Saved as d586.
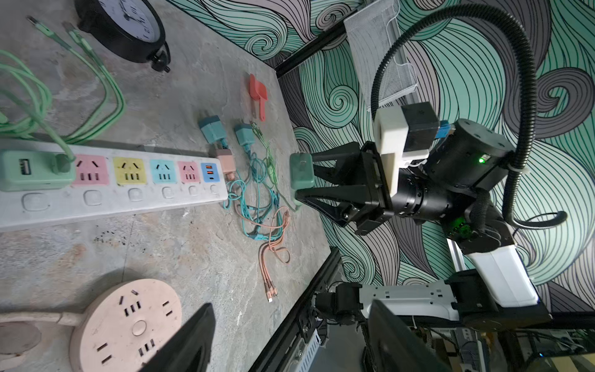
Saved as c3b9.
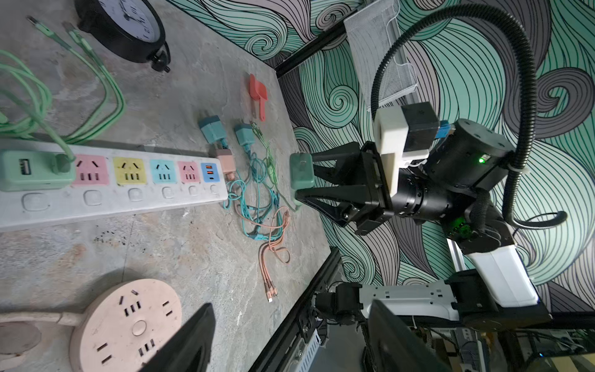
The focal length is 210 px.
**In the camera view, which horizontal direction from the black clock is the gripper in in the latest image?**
Right

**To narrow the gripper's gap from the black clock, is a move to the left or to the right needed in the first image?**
Left

